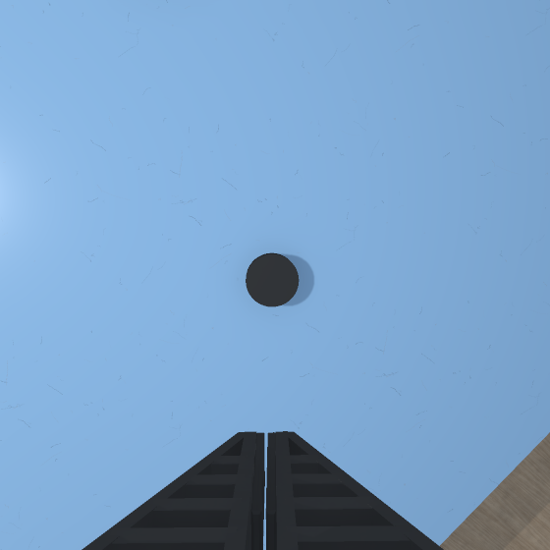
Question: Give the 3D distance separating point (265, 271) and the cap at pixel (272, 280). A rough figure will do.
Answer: Roughly 1 centimeter

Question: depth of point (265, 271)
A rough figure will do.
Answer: Roughly 35 centimeters

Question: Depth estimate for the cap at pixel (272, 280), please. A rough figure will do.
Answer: Roughly 35 centimeters

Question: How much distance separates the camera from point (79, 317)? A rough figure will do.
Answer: Roughly 36 centimeters

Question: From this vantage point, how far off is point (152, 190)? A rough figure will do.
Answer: Roughly 35 centimeters

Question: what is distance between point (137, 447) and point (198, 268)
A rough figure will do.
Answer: Roughly 18 centimeters

